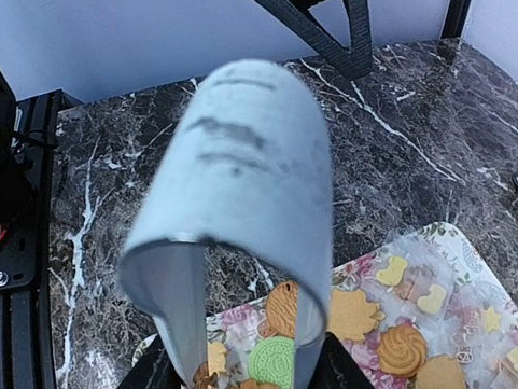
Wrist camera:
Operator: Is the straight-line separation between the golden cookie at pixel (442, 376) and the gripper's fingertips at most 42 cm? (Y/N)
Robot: Y
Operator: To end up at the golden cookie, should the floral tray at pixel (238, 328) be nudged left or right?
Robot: right
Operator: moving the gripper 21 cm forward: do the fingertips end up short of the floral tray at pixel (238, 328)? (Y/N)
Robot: N
